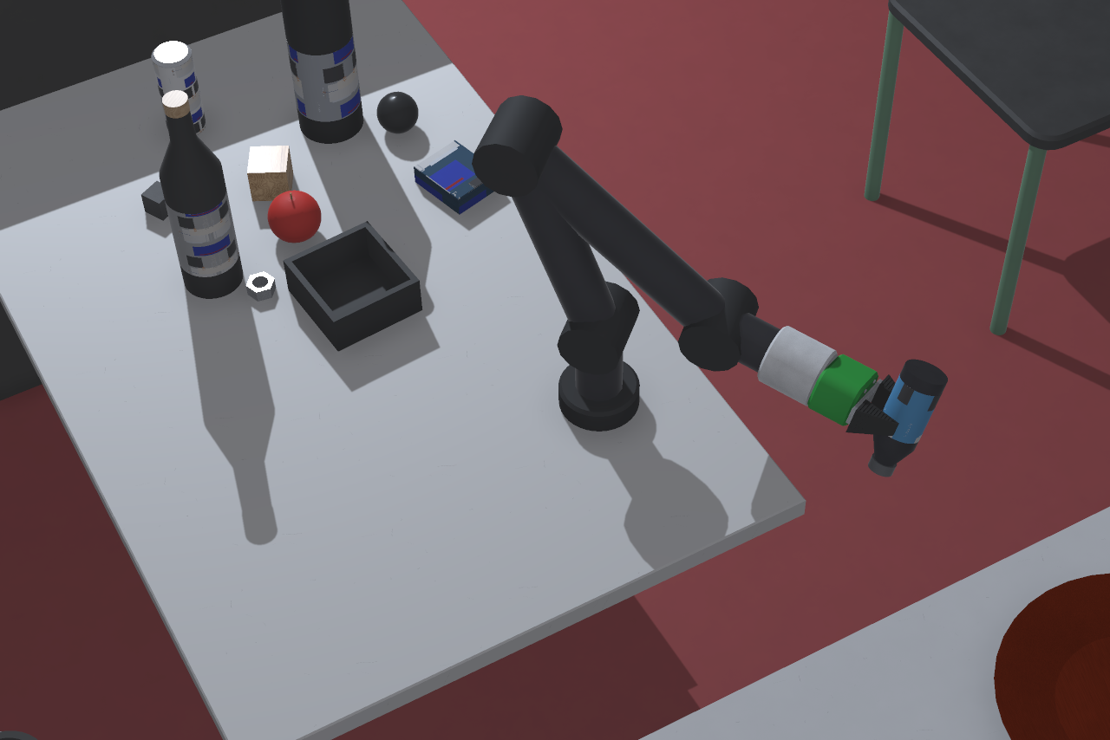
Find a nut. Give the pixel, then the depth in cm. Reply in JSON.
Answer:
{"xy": [260, 282], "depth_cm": 252.0}

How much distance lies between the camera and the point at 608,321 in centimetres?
224.8

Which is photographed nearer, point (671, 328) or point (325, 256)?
point (325, 256)

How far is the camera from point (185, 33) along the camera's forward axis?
3.023m

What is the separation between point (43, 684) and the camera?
9.769ft

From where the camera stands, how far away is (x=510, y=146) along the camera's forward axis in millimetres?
2058

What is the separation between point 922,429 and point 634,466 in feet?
1.110

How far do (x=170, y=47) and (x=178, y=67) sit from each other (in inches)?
1.45

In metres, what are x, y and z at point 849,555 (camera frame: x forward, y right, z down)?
(3.104, 0.461, 0.291)

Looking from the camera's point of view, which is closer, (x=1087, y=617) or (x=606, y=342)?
(x=1087, y=617)

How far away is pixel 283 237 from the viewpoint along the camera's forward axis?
254.6 centimetres

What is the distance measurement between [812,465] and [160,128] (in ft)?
3.897

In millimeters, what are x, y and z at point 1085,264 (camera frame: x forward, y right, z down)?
(3507, 938, -186)

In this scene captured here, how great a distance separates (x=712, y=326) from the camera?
2.240 metres

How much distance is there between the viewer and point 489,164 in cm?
208.7

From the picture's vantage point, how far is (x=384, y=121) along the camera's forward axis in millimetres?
2675

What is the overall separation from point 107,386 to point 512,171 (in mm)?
646

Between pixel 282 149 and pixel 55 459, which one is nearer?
pixel 282 149

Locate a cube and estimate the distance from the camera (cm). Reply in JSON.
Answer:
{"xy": [154, 201], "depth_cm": 258.4}
